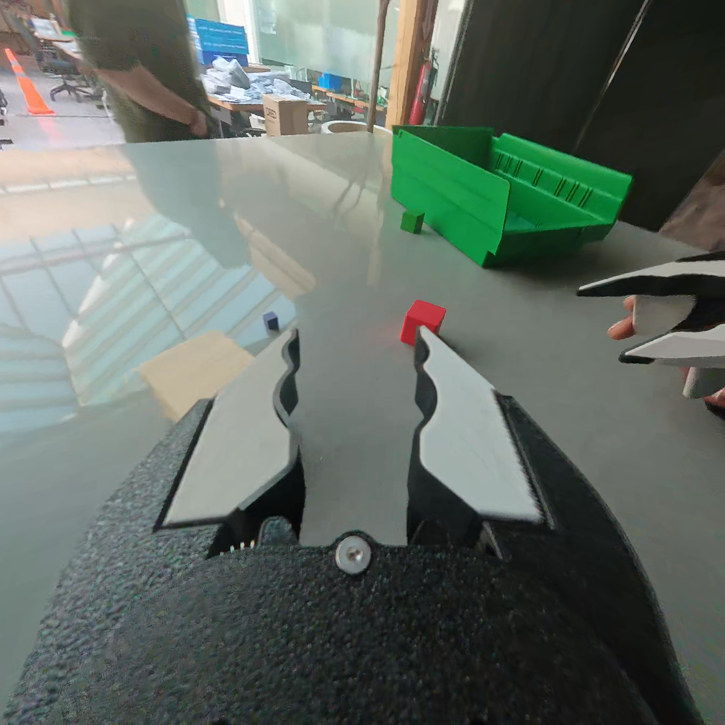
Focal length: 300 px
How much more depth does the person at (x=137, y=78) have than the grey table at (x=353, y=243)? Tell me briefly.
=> The person at (x=137, y=78) is 299 millimetres farther back.
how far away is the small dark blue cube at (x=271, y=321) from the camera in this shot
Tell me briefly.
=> It's roughly 272 millimetres from the lens.
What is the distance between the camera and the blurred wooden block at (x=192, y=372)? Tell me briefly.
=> About 170 millimetres.
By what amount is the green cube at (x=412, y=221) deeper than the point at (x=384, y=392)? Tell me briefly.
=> Approximately 202 millimetres.
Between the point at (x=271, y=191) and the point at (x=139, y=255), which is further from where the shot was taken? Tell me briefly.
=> The point at (x=271, y=191) is further away.
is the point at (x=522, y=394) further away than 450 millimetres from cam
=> No
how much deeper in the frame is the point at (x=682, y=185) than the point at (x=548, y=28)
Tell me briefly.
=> It's 1602 millimetres farther away.
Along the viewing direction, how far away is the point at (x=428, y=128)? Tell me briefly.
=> It's about 509 millimetres away.
